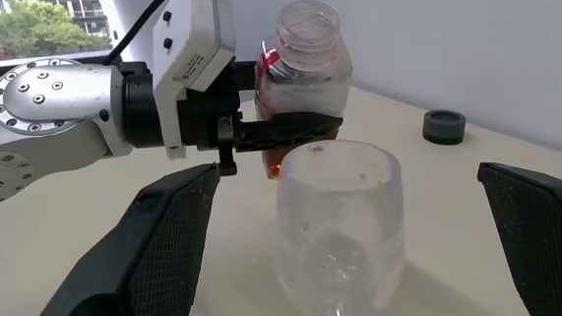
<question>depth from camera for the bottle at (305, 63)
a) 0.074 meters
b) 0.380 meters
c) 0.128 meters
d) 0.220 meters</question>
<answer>d</answer>
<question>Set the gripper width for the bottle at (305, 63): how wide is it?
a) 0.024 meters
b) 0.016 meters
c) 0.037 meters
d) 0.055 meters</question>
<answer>d</answer>
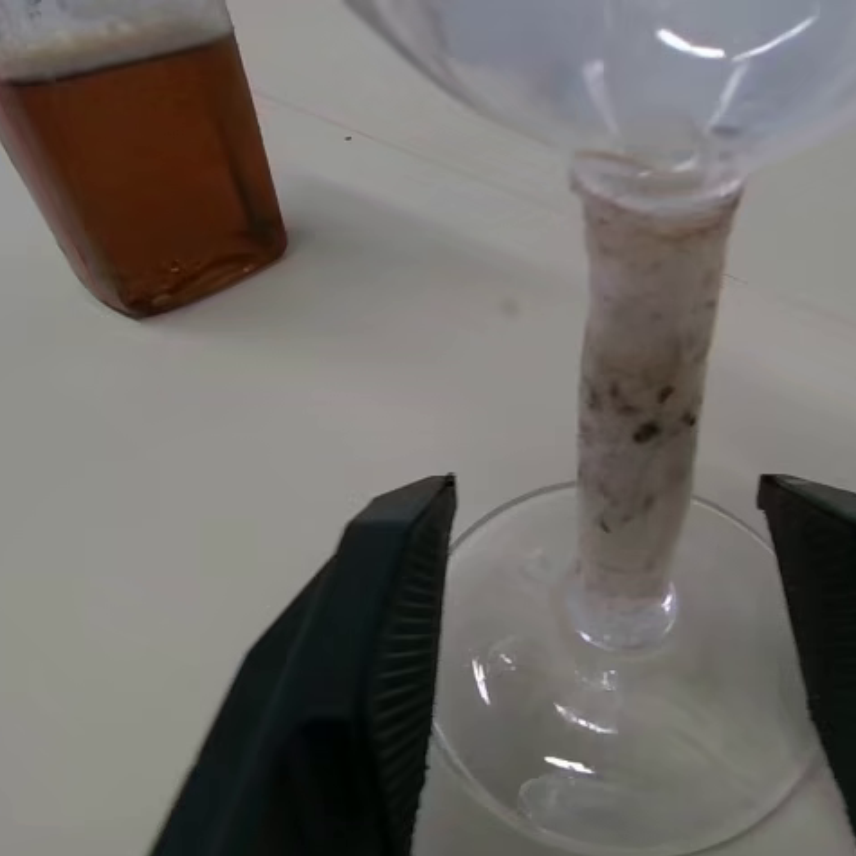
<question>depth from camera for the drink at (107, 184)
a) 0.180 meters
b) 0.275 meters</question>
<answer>a</answer>
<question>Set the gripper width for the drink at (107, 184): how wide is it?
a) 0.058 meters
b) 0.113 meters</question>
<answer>a</answer>
